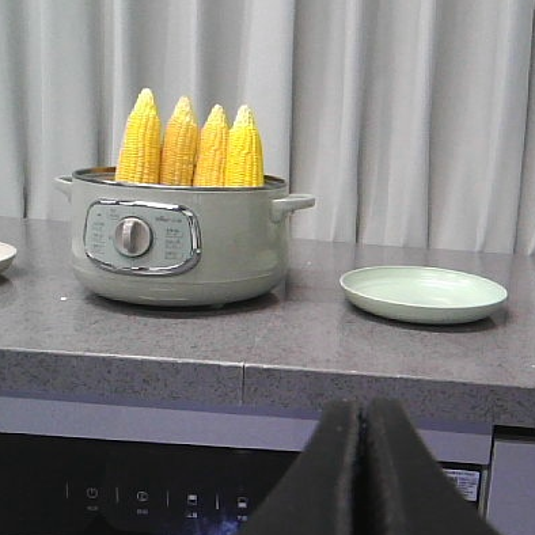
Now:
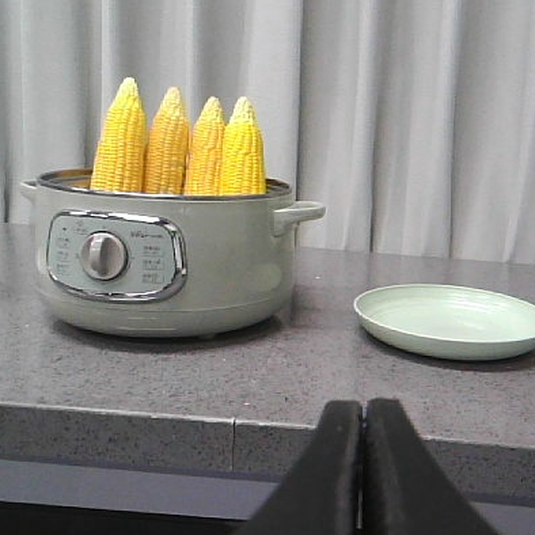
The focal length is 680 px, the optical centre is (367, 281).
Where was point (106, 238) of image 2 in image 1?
[135, 222]
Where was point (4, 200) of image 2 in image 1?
[23, 198]
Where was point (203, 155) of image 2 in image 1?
[209, 155]
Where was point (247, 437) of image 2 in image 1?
[254, 377]
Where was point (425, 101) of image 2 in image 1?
[404, 107]
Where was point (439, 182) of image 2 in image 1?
[417, 180]
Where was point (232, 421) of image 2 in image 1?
[242, 365]
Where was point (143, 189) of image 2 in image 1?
[159, 183]
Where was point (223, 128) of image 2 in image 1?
[227, 131]
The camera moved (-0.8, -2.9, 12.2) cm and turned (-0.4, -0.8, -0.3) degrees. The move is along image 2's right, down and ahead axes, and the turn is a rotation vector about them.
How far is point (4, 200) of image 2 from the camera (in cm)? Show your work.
Match in image 1: (23, 198)
Lens distortion: small
With the camera's turn undone = (23, 198) rotated by (0.4, 0.8, 0.3) degrees = (35, 192)
Shift in x = 35 - 4 = 31 px
Pixels from centre = 35 - 367 = -332 px
Depth = (focal length * move right - pixels from centre * move ahead) / shift = (680 * (-0.8) - (-332) * 12.2) / 31 = (-544 - (-4050.4)) / 31 = 3506.4 / 31 = 113.1 cm
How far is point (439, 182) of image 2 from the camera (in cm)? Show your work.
Match in image 1: (417, 180)
Lens distortion: small
With the camera's turn undone = (417, 180) rotated by (0.4, 0.8, 0.3) degrees = (427, 175)
Shift in x = 427 - 439 = -12 px
Pixels from centre = 427 - 367 = 60 px
Depth = (focal length * move right - pixels from centre * move ahead) / shift = (680 * (-0.8) - 60 * 12.2) / (-12) = (-544 - 732) / (-12) = -1276 / (-12) = 106.3 cm
